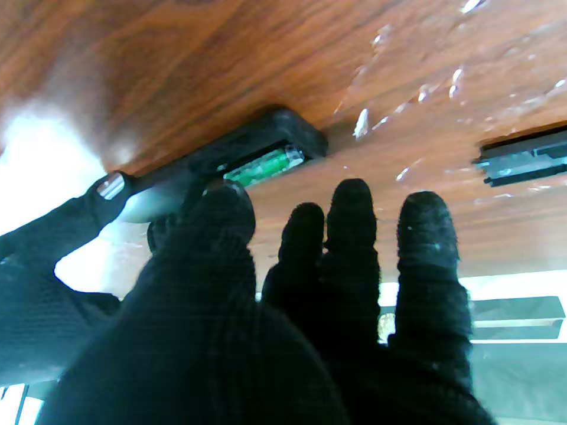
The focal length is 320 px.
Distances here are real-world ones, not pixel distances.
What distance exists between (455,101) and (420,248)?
5.8 cm

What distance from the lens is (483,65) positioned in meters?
0.115

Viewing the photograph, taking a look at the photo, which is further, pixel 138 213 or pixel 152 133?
pixel 138 213

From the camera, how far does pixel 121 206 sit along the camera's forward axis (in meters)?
0.166

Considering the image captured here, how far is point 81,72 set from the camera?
4.20 inches

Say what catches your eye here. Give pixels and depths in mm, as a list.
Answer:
- cover (554, 147): 153 mm
- green battery (266, 166): 149 mm
- remote control (247, 154): 147 mm

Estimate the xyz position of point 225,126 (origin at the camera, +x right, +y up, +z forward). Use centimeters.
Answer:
(-2.5, 3.8, 13.8)

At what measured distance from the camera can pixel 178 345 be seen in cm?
6.1

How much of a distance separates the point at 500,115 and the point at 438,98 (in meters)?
0.031

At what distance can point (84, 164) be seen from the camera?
0.162 metres

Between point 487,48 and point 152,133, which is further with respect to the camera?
point 152,133

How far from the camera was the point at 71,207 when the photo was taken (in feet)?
0.507

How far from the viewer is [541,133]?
153 mm

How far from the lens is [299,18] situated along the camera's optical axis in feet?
0.309

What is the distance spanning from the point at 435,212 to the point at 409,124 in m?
0.041

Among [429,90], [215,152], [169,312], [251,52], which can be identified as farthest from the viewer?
[215,152]

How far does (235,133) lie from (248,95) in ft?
0.071

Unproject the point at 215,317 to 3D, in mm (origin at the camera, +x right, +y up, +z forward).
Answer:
(-14, -22, 67)
